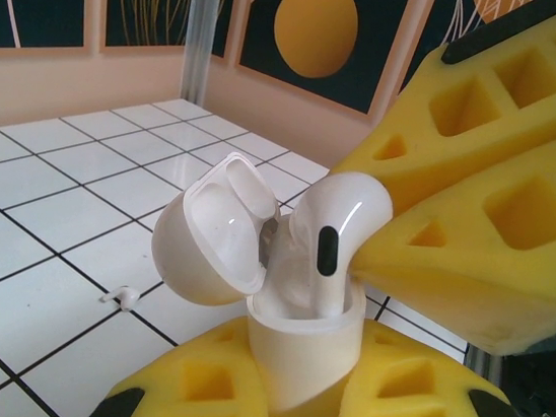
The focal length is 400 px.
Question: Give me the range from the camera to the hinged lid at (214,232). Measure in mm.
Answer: 75

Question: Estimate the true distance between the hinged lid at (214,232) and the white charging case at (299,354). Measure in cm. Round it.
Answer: 3

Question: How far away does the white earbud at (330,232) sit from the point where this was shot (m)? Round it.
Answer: 0.07

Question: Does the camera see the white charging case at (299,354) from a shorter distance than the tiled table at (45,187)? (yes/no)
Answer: Yes

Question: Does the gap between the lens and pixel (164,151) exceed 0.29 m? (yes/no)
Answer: Yes

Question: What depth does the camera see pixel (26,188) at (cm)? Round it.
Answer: 49

